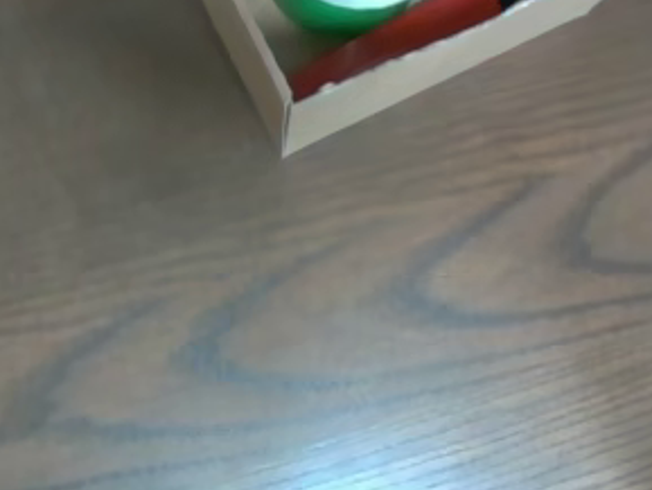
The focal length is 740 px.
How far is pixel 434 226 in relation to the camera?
394 mm

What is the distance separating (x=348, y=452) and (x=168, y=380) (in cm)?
10.0

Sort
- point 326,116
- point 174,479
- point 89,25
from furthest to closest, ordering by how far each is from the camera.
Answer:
1. point 89,25
2. point 174,479
3. point 326,116

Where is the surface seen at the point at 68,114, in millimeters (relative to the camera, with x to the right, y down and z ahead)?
(-137, -70, 386)

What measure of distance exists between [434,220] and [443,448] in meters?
0.119

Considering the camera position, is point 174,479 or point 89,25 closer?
point 174,479

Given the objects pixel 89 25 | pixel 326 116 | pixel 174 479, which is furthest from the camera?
pixel 89 25

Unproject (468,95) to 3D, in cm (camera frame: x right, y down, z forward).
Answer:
(7.8, -8.2, 40.5)

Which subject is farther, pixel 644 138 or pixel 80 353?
pixel 644 138

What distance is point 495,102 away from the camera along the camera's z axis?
1.329ft

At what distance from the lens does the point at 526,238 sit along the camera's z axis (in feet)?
1.304

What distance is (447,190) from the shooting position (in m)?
0.397

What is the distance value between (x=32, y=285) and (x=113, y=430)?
0.280 feet

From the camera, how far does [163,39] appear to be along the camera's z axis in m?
0.395

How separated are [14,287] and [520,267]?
0.871ft

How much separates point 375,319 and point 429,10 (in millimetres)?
160

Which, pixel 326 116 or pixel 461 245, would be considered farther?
pixel 461 245

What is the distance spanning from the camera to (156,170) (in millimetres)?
386

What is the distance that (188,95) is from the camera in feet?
1.288

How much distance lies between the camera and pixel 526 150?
403 mm

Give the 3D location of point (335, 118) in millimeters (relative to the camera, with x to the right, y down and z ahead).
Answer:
(4, -62, 359)

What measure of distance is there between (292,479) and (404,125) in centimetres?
19.6

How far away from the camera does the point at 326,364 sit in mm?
381
